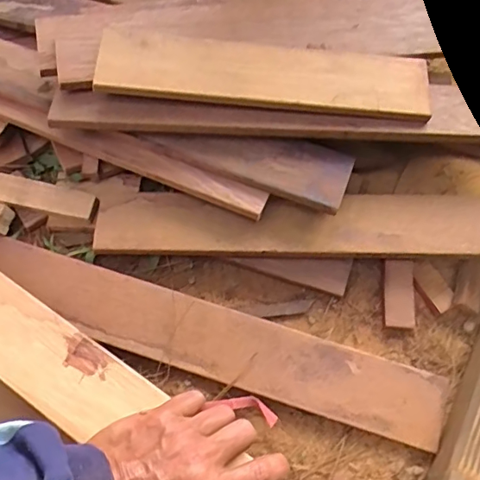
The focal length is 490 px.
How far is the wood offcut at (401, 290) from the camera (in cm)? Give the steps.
Edges: (399, 260), (399, 328)
Physical size ≈ 6.4 cm
Size in the image = 328 − 260 = 68 px
Distance = focal length × physical size ÷ size in the image = 490 × 6.4 ÷ 68 = 46.1 cm
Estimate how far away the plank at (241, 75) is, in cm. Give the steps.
Edges: (96, 60), (428, 92)
Physical size ≈ 30.6 cm
Size in the image = √((428 − 96)² + (92 − 60)²) = 334 px
Distance = focal length × physical size ÷ size in the image = 490 × 30.6 ÷ 334 = 44.9 cm
